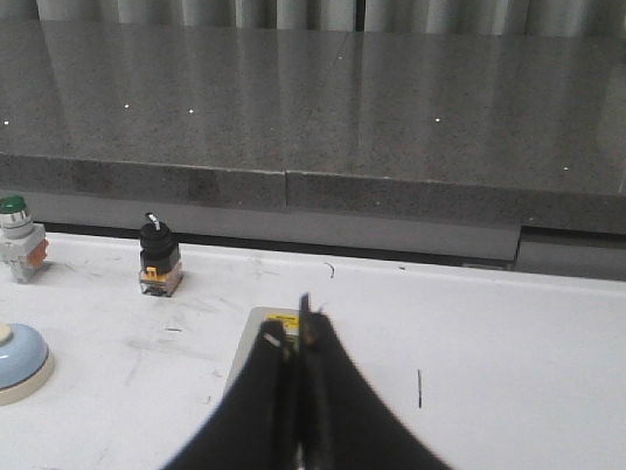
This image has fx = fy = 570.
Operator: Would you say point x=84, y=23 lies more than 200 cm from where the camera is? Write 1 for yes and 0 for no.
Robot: 0
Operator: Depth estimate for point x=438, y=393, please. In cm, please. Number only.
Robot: 44.2
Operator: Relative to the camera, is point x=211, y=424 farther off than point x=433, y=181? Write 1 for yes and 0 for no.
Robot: 0
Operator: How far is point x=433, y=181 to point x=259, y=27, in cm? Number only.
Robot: 72.7
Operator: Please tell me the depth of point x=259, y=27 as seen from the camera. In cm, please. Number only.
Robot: 112.2
